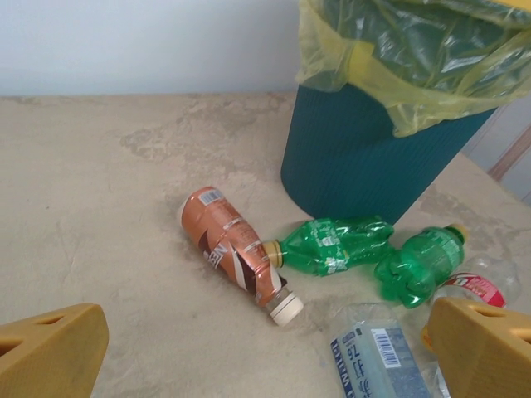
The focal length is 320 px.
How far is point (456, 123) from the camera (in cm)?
31.0
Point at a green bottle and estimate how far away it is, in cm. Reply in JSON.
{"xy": [325, 246], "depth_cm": 36.6}
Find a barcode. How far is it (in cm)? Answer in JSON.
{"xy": [384, 344], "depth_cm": 27.5}
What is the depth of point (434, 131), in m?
0.314
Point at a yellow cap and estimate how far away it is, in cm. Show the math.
Location: (271, 248)
Endpoints: (270, 241), (278, 267)
Size in pixels = √((278 − 270)² + (267 − 241)²) = 27 px
True size ≈ 3.0 cm
Distance = focal length × true size / size in pixels = 320 × 3.0 / 27 = 35.6 cm
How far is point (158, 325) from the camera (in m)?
0.302
